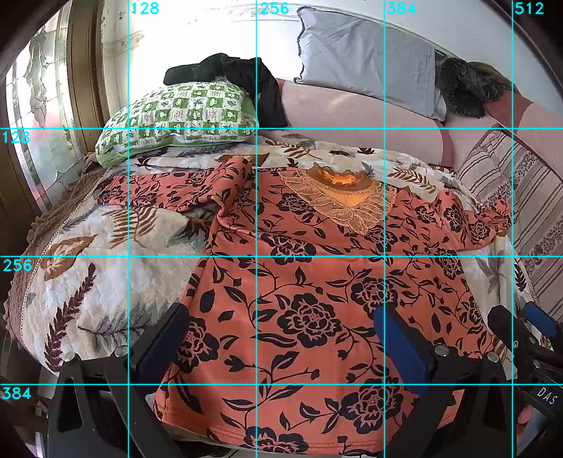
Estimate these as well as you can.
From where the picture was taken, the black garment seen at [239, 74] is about 527 mm away.
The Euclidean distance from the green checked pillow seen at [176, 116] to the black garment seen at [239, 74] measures 265 mm.
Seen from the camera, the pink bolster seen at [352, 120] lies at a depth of 585 mm.
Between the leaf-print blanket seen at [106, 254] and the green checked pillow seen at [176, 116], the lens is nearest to the leaf-print blanket.
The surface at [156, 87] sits 715 mm from the camera.
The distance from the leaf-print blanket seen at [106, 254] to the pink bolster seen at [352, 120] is 733 mm.
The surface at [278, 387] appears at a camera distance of 187 mm.
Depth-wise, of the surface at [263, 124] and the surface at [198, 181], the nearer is the surface at [198, 181].
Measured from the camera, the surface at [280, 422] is 164 mm away.
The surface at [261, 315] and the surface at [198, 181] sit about 328 mm from each other.
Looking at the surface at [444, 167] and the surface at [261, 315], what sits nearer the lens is the surface at [261, 315].
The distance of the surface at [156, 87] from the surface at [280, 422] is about 1240 mm.
